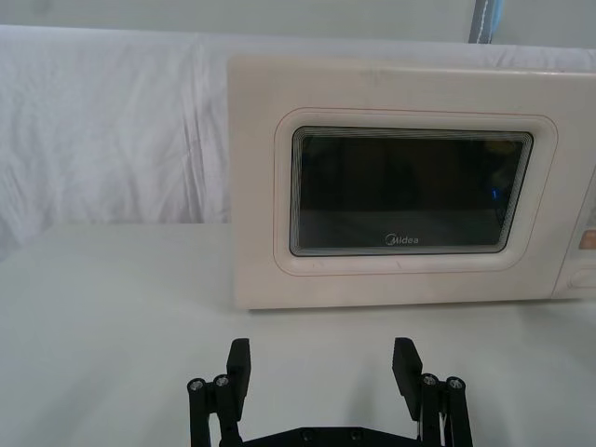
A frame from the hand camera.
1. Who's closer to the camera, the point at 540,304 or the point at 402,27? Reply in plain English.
The point at 540,304, it seems.
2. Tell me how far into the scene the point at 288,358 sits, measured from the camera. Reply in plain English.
The point at 288,358 sits about 0.344 metres away.
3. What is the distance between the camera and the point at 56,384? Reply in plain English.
Estimated at 0.311 metres.
